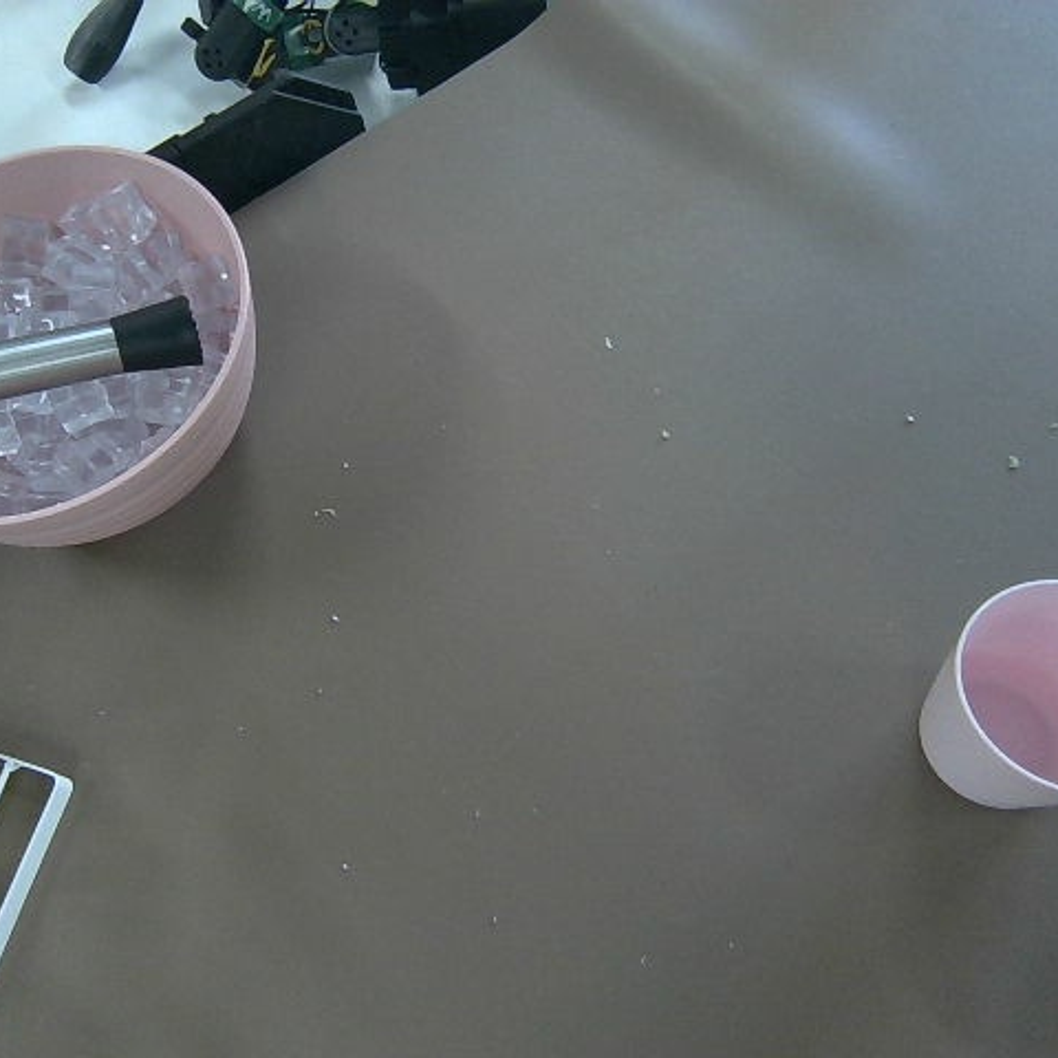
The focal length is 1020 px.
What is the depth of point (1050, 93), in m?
0.551
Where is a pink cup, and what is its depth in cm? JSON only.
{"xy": [1034, 717], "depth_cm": 42.1}
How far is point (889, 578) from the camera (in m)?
0.456
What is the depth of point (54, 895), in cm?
44.2
